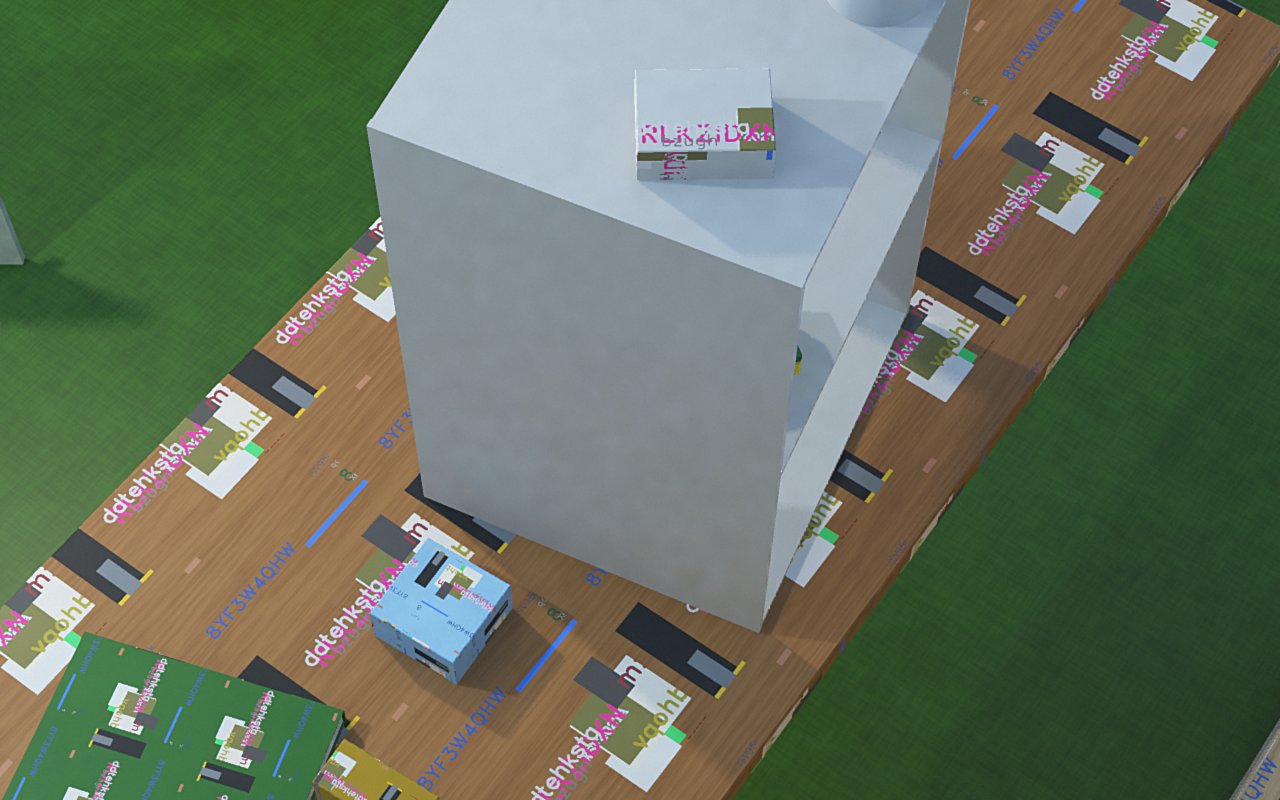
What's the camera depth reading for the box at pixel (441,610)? The camera is 1.85 metres from the box at pixel (441,610).
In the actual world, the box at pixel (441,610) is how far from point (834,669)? approx 1.06 metres
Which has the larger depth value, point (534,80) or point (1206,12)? Probably point (1206,12).
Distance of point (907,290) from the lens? Point (907,290) sits about 2.02 metres away.
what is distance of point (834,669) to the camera Depth: 2.82 metres.
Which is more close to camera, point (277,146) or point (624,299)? Point (624,299) sits closer.
